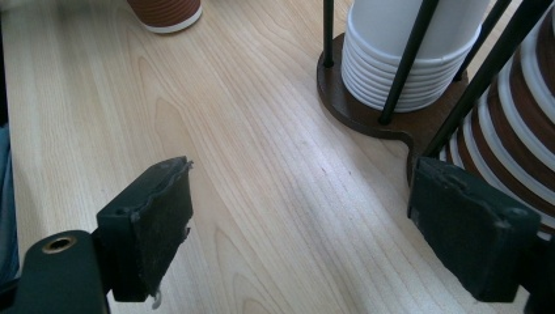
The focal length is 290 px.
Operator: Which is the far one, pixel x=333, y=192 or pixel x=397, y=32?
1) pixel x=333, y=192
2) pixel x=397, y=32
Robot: 1) pixel x=333, y=192
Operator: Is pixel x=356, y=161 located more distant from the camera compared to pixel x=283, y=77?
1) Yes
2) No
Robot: 2) No
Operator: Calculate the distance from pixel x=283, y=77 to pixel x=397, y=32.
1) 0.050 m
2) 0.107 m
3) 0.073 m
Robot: 2) 0.107 m
